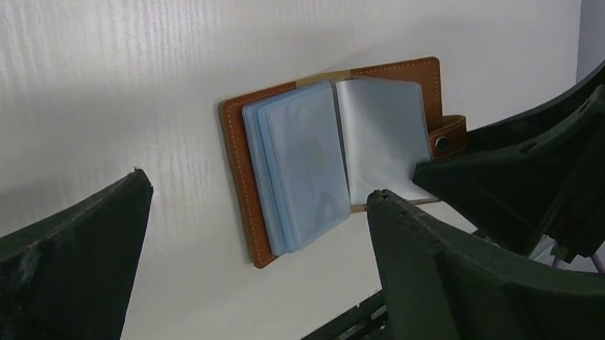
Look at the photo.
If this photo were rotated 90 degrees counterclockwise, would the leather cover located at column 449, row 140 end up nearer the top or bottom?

top

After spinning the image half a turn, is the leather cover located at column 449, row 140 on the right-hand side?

no

